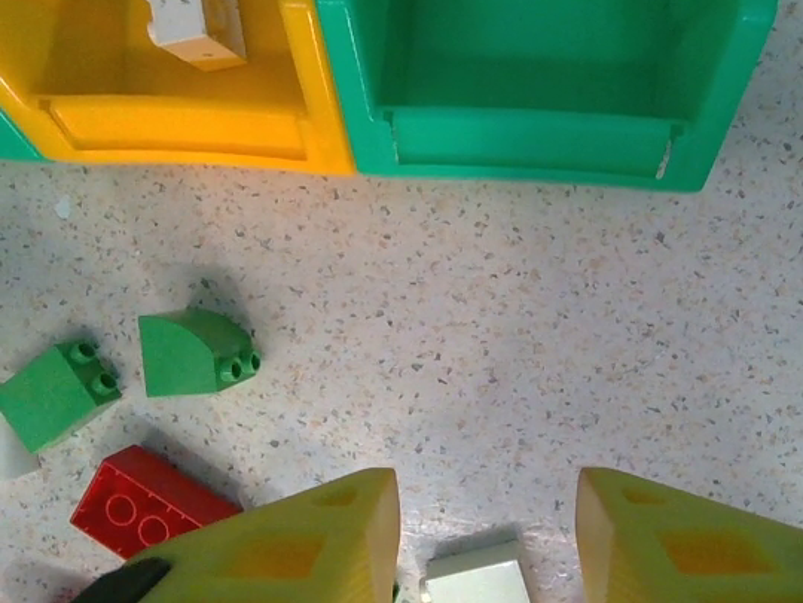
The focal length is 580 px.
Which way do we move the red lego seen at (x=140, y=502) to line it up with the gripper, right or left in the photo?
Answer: right
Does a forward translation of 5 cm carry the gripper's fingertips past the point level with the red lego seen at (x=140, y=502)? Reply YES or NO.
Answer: NO
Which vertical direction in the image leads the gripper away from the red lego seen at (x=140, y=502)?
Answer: up
